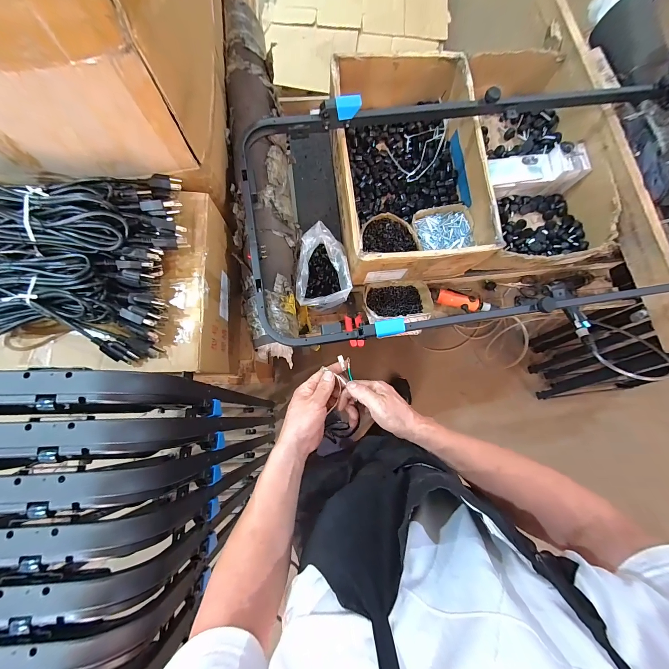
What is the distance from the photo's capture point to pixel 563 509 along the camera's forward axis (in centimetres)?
36.5

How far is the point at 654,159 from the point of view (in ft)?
2.441

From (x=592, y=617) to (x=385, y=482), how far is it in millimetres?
242

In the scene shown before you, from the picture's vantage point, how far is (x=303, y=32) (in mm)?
1652

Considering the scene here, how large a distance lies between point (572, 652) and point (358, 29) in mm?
2424

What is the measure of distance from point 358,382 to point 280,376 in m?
0.944

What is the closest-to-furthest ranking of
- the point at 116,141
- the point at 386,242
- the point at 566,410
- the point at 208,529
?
1. the point at 116,141
2. the point at 208,529
3. the point at 386,242
4. the point at 566,410

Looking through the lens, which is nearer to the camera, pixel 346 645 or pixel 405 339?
pixel 346 645

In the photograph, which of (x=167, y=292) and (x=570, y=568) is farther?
(x=167, y=292)

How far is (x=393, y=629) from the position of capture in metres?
0.223

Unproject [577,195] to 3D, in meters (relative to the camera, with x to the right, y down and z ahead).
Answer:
(0.718, -0.411, 0.865)

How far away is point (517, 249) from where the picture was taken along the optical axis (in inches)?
33.39

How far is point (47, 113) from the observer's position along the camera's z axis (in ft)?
1.314

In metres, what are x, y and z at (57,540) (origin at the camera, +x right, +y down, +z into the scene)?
(-0.333, 0.247, 0.352)

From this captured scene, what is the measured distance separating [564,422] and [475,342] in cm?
58.8

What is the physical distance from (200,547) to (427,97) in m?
1.224

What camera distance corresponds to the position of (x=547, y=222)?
34.33 inches

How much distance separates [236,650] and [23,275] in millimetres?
584

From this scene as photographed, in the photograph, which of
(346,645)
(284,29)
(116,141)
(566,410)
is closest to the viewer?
(346,645)

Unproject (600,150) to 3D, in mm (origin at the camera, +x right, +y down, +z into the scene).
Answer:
(721, -498, 794)

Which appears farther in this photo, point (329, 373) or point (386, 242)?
point (386, 242)

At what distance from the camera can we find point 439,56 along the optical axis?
74.2 centimetres

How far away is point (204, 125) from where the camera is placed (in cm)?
53.3
